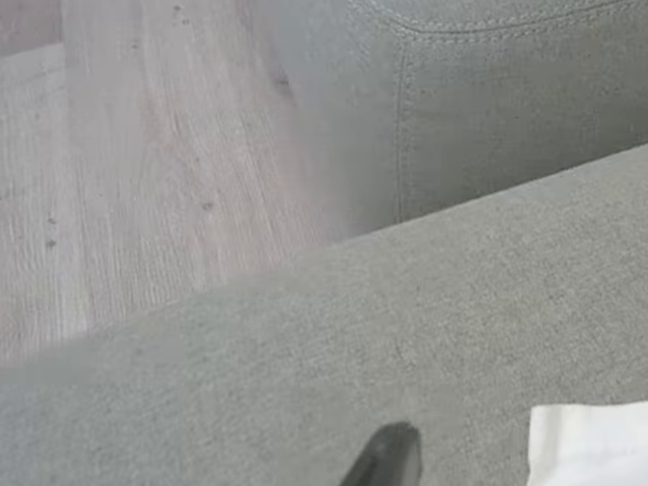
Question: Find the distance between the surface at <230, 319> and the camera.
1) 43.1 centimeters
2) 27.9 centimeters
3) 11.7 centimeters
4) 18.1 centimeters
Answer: 2) 27.9 centimeters

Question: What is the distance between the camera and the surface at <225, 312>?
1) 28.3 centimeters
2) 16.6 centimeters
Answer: 1) 28.3 centimeters

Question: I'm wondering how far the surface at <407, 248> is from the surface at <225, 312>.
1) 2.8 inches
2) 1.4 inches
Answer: 1) 2.8 inches

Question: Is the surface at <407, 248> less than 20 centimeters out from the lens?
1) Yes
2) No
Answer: 2) No

